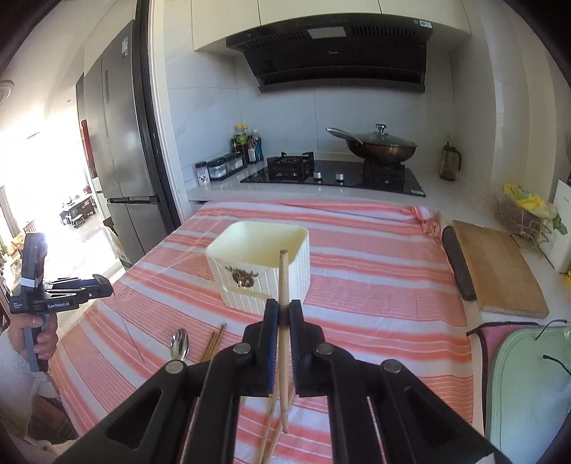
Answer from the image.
Input: Farther one, pixel 357,149 or pixel 278,152?
(A) pixel 278,152
(B) pixel 357,149
Output: (A) pixel 278,152
Input: For this photo, is pixel 162,301 or pixel 219,231 closer to the camera?
(A) pixel 219,231
(B) pixel 162,301
Output: (B) pixel 162,301
Input: Is pixel 195,111 nearer to the camera than pixel 137,299, or the other way round?
(A) pixel 195,111
(B) pixel 137,299
Output: (B) pixel 137,299
Input: From where this photo was taken, how far away is pixel 248,247?
(A) 6 centimetres
(B) 23 centimetres
(C) 45 centimetres
(D) 12 centimetres
Output: (C) 45 centimetres
